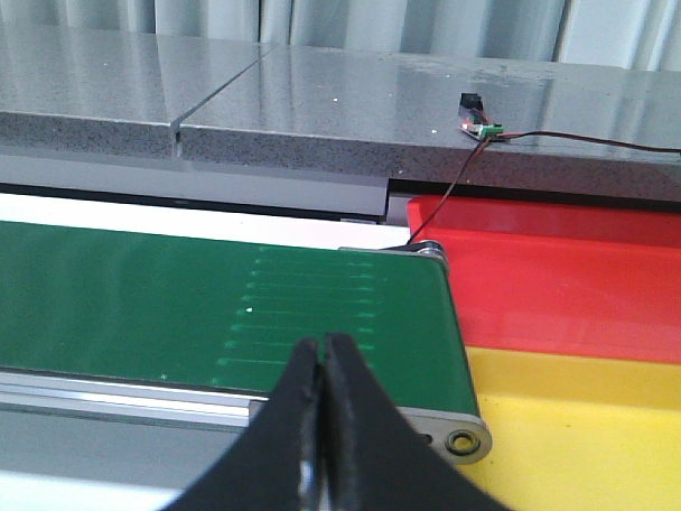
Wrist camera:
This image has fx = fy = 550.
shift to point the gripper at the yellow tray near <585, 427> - right by 6.4 inches, down by 6.5 inches
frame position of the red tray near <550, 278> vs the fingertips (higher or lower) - higher
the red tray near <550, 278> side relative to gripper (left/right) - right
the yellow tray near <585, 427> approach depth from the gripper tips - 7.3 inches
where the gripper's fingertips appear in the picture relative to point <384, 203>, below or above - below
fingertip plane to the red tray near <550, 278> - 14.5 inches
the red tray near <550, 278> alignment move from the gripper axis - right by 8.2 inches, down by 6.0 inches
